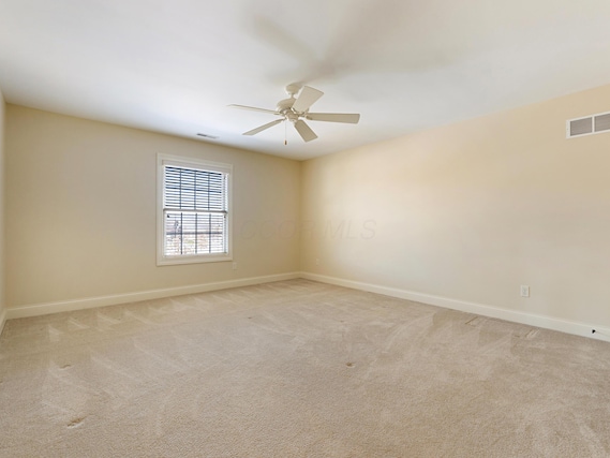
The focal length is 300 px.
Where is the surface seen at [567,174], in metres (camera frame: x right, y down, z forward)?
(2.86, -0.60, 3.22)

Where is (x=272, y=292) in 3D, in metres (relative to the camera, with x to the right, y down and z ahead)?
(-0.55, 1.08, 5.12)

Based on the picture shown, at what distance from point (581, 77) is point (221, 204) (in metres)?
5.00

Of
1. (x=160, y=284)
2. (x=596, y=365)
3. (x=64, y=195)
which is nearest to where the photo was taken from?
(x=596, y=365)

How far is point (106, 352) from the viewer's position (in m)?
2.69

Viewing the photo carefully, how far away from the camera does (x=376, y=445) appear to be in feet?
5.11

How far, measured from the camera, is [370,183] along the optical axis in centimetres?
522

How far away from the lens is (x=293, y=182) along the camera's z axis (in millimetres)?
6448

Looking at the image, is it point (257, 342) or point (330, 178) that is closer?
point (257, 342)

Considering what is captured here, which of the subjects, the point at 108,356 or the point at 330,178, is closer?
the point at 108,356

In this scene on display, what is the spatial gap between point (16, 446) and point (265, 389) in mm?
1320

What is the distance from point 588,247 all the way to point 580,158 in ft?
3.10

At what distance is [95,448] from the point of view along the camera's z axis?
60.3 inches

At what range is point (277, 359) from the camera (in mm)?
2579

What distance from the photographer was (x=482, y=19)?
2.07 metres

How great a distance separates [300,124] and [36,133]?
333cm

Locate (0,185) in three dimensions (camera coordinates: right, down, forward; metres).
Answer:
(-3.29, -0.48, 3.26)

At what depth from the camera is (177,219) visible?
4918 millimetres

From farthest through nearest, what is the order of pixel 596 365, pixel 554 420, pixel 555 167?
pixel 555 167
pixel 596 365
pixel 554 420

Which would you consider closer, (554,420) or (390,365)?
(554,420)

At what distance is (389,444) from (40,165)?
15.7 feet

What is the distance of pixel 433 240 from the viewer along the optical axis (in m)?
4.38

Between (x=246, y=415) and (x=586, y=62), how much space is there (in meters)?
3.90
